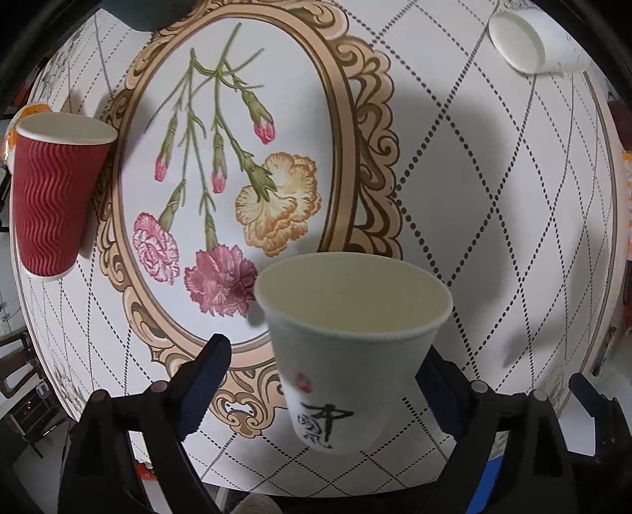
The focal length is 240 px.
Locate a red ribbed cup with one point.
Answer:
(55,193)

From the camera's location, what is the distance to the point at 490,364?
0.145 m

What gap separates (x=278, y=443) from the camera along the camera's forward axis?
0.167 metres

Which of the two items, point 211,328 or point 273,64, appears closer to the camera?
point 273,64

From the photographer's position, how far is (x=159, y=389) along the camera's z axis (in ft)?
0.212

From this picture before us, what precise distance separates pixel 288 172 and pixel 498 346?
192 millimetres

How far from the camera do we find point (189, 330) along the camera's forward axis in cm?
14.5

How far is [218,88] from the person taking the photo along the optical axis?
0.356 ft

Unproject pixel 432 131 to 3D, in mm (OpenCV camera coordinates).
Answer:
(66, -78, 112)

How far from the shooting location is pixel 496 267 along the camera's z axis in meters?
0.129

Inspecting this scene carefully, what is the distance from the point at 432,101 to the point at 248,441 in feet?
0.951

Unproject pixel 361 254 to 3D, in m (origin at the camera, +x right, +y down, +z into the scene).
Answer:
(0.024, -0.007, 0.130)

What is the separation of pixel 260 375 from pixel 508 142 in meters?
0.234

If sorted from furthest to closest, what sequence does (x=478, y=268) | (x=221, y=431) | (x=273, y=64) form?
1. (x=221, y=431)
2. (x=478, y=268)
3. (x=273, y=64)

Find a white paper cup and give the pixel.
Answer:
(351, 344)

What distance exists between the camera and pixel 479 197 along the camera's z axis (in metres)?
0.119

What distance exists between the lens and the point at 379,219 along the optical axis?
12.6 cm

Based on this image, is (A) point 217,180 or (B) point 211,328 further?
(B) point 211,328

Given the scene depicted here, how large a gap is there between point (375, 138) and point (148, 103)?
15.7 centimetres
